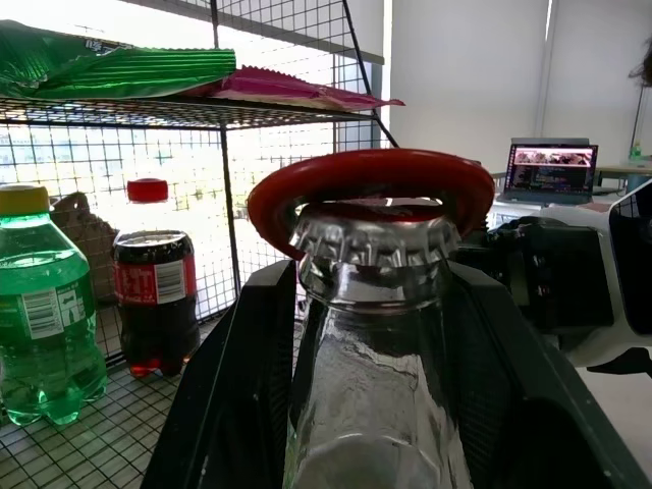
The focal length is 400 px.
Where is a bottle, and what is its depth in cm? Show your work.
Pixel: (53, 361)
Opposite edges: (48, 197), (55, 422)
Apparent size = sqrt((55 - 48)**2 + (422 - 197)**2) = 225 px
Physical size ~ 15.3 cm
Depth = focal length * physical size / apparent size = 400 * 15.3 / 225 = 27.2 cm
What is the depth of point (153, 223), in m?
0.305
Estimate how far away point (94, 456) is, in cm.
24.6
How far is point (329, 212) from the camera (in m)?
0.073
